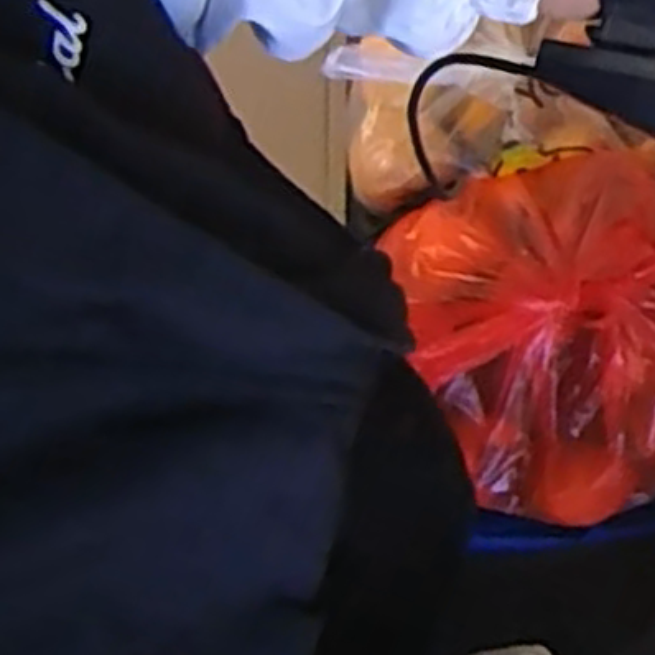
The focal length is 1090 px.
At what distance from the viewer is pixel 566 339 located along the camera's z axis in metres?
0.659

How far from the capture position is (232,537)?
30.5 centimetres

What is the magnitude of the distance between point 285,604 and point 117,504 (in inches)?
3.63

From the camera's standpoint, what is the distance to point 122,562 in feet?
0.906

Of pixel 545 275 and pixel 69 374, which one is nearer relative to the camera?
pixel 69 374

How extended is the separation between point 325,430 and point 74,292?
0.093m

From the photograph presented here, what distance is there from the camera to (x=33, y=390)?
0.812ft

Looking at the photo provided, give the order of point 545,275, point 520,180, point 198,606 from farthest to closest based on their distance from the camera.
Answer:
1. point 520,180
2. point 545,275
3. point 198,606

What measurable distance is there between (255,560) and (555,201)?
1.450 feet

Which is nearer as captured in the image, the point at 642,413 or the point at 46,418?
the point at 46,418

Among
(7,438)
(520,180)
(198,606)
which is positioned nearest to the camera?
(7,438)

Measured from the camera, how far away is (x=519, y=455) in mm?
692

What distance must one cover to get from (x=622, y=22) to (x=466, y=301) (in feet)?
0.861

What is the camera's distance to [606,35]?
1.364 ft

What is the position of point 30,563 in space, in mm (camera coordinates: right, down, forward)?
(-67, 53, 254)

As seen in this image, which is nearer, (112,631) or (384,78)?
(112,631)

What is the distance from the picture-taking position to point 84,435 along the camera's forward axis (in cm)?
26.4

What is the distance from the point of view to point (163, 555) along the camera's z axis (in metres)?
0.288

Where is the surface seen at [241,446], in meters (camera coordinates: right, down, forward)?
(-0.023, 0.032, 0.293)

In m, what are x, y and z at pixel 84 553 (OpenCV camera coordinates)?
(-0.057, 0.054, 0.266)

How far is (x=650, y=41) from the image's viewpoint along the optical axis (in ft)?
1.352

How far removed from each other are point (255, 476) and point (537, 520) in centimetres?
44.7

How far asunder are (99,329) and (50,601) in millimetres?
64
